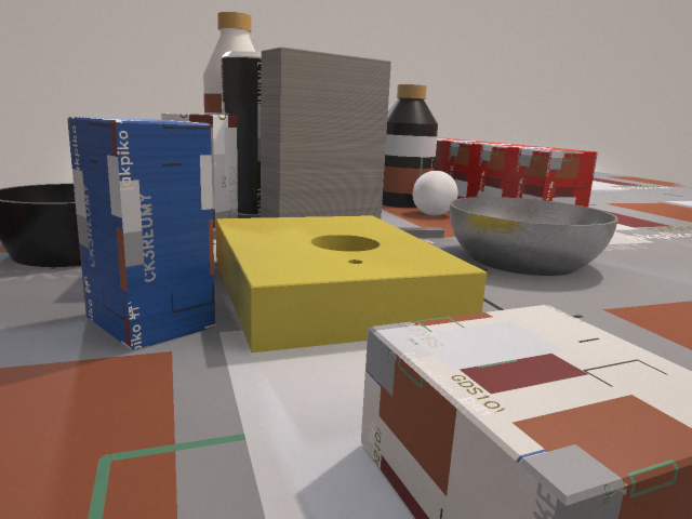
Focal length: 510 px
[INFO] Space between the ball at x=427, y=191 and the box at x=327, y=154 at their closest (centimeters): 5.0
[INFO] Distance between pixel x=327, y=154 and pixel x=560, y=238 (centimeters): 19.1
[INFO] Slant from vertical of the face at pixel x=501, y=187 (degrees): 0
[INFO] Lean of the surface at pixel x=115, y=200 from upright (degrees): 0
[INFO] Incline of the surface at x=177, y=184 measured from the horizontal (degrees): 90
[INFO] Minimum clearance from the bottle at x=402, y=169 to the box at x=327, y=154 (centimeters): 7.0
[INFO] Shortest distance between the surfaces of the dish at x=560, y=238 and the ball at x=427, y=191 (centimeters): 9.0
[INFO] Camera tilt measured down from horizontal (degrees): 15
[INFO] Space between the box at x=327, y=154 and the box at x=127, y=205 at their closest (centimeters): 16.3
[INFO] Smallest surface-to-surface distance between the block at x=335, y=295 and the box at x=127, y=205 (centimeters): 1.0
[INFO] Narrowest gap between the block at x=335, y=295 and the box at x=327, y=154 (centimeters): 7.6
